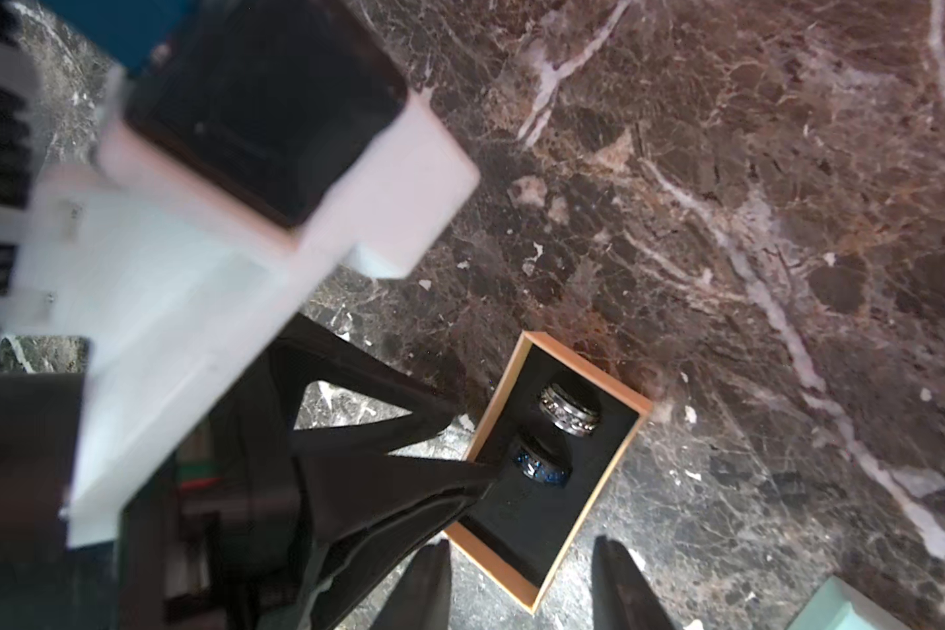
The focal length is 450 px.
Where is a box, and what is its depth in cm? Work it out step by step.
Position in the image: (517, 530)
Edges: (476, 564), (591, 364)
Size in pixels = sqrt((591 - 476)^2 + (564 - 364)^2) = 231 px
Real size ≈ 8.3 cm
Distance = focal length * real size / size in pixels = 450 * 8.3 / 231 = 16.2 cm
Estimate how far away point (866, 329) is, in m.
0.137
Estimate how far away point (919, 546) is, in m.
0.131
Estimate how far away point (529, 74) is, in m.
0.179
